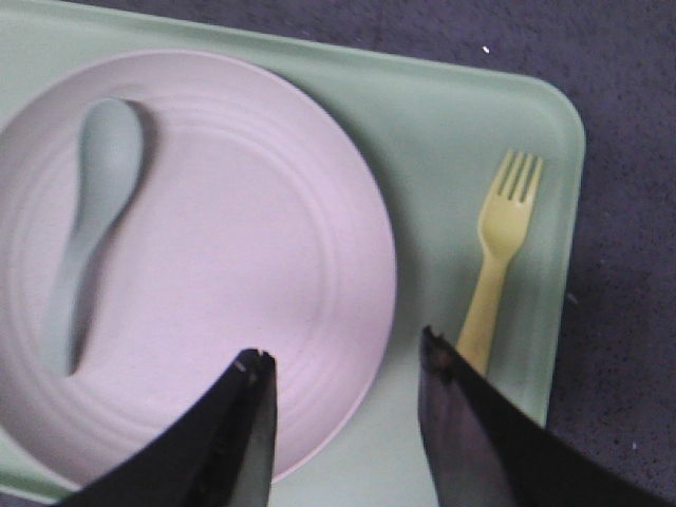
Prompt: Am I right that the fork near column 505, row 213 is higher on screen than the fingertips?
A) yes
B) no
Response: A

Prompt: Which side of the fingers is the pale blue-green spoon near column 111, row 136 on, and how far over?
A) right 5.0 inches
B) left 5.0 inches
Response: B

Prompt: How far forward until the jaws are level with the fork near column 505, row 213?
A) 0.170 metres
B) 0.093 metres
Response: A

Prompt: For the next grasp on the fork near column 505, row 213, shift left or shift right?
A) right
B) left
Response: A

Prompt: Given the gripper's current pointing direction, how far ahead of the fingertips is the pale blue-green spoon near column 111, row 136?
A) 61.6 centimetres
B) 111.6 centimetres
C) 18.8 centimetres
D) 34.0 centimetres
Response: C

